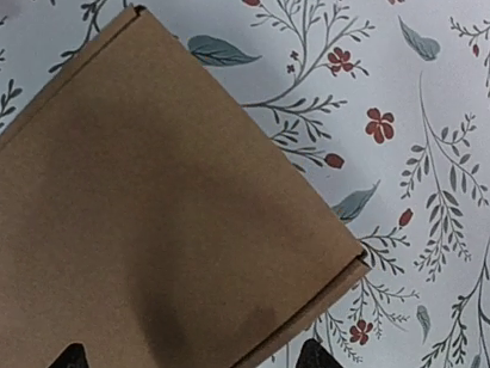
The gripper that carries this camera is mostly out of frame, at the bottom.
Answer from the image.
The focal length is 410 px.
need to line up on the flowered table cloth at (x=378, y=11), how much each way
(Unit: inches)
That's 3.7 inches to the right and 3.0 inches up.
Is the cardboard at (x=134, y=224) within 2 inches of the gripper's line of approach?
Yes.
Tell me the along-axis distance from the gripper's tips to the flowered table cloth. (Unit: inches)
That'd be 5.0 inches.
